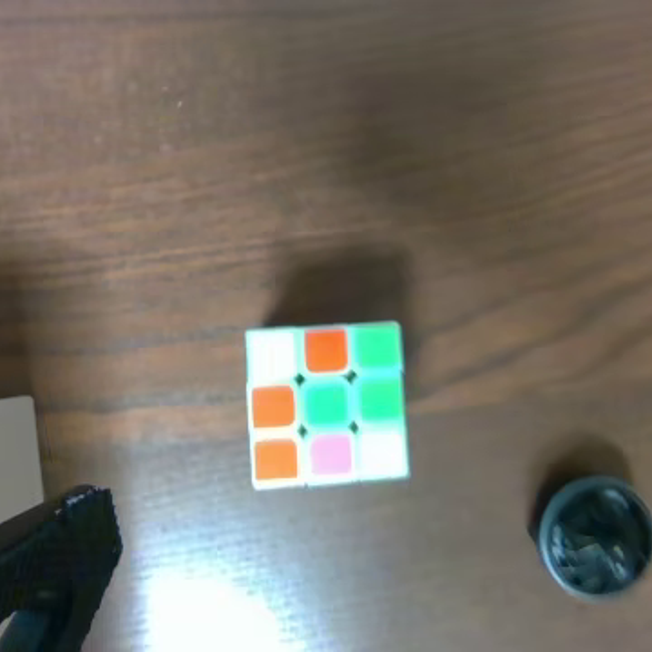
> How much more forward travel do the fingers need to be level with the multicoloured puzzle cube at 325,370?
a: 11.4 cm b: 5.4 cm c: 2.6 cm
a
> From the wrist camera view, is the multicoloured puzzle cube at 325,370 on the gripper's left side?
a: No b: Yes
b
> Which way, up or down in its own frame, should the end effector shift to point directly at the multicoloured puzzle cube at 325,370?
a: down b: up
a
